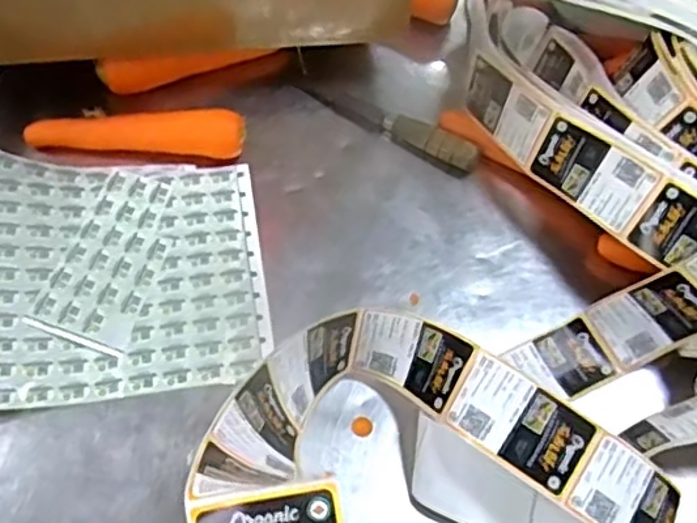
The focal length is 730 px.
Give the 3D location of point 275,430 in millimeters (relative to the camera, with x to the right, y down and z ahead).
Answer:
(-48, 110, 475)

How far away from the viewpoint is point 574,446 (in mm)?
511

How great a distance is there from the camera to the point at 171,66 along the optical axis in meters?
0.72

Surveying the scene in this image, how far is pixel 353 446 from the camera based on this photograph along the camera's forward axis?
58.6cm

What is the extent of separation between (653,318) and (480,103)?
23.9 cm

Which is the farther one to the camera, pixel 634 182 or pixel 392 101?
pixel 392 101

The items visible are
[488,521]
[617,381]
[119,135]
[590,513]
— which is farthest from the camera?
[119,135]

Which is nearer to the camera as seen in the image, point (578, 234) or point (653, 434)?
point (653, 434)

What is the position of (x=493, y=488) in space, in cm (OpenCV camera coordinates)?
(11.0, 17.1, 55.6)

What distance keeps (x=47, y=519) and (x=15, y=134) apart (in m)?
0.36

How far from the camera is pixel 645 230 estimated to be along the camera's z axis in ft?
1.93

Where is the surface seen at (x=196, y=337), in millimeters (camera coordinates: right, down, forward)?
(-127, 64, 611)

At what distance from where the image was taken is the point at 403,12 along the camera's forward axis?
692mm

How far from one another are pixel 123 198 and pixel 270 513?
43.4 cm

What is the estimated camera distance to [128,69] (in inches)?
27.56

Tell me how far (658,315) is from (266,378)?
1.068 ft

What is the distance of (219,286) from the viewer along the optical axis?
63.3cm

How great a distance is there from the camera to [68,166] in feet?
2.22

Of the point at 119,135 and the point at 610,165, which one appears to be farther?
the point at 119,135

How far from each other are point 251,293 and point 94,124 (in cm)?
22.3

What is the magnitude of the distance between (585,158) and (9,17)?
585 millimetres

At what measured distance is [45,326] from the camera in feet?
1.96

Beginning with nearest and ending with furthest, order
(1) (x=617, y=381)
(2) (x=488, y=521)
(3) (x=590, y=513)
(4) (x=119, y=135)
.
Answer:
(3) (x=590, y=513) → (2) (x=488, y=521) → (1) (x=617, y=381) → (4) (x=119, y=135)
